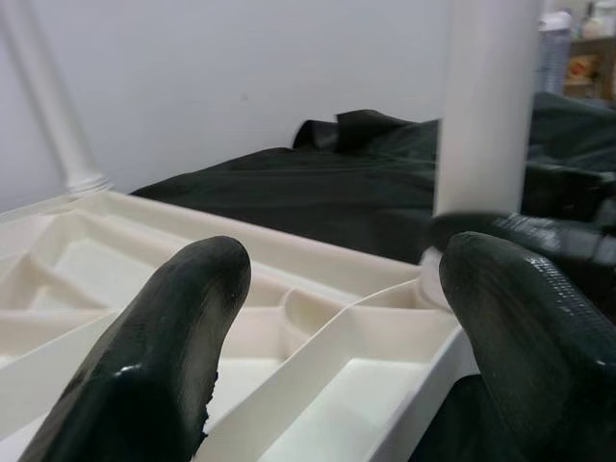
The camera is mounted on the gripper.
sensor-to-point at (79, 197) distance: 46 centimetres
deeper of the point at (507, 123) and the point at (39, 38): the point at (39, 38)
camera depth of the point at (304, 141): 78 centimetres
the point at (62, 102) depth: 45 centimetres
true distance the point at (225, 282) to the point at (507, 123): 15 centimetres
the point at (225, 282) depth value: 8 centimetres
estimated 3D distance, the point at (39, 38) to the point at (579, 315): 56 centimetres
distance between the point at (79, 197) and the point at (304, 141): 44 centimetres
